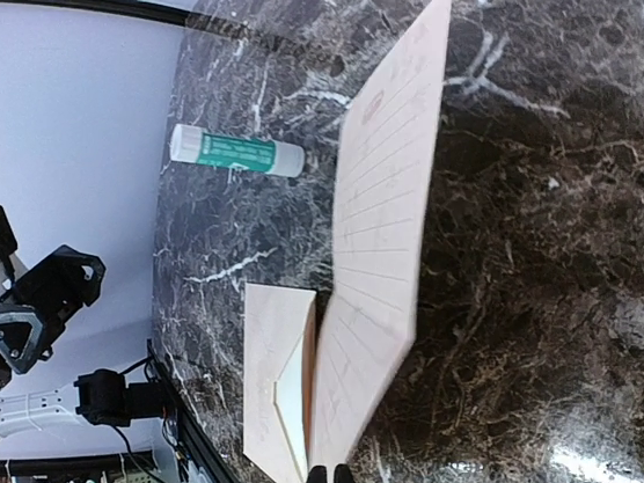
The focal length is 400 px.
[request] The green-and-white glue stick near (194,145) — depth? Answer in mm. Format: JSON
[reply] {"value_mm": 221}
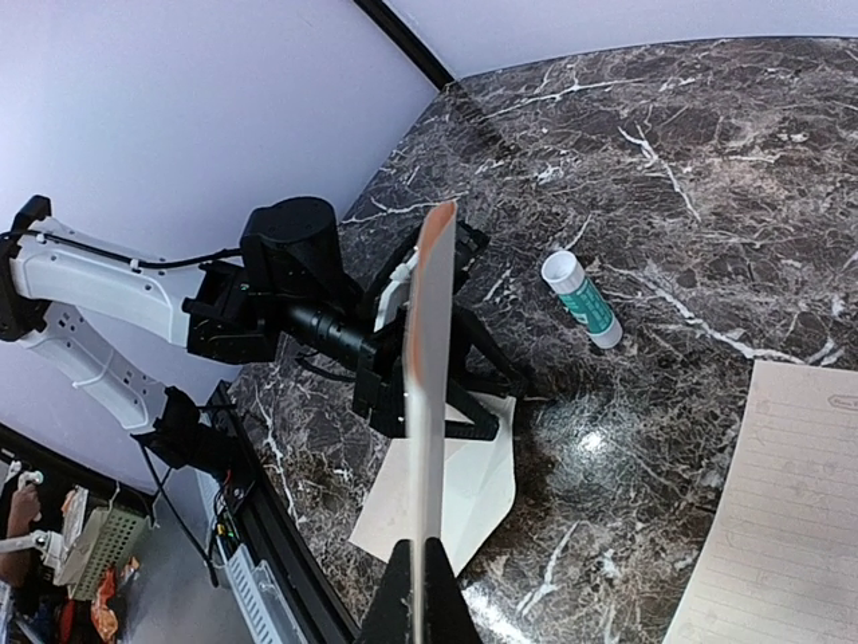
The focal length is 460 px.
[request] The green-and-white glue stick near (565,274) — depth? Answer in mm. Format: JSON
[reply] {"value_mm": 263}
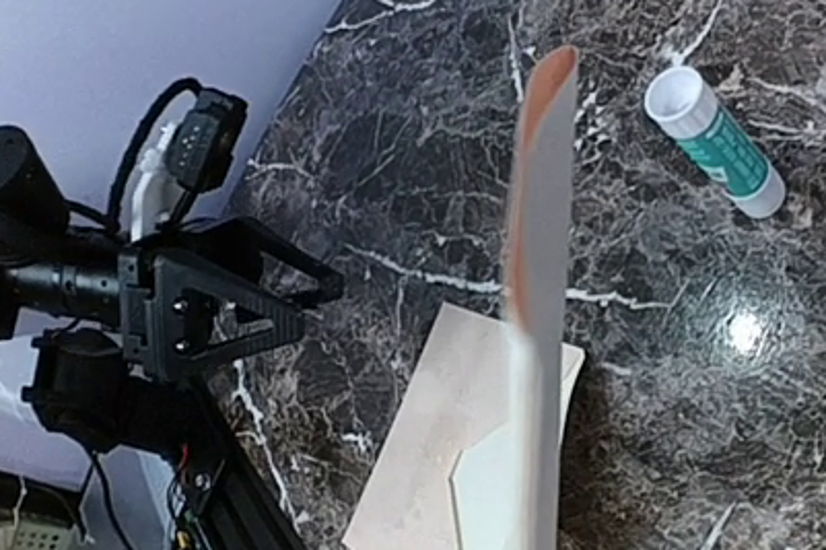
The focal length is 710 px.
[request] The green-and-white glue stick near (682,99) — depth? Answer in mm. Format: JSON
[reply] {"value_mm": 243}
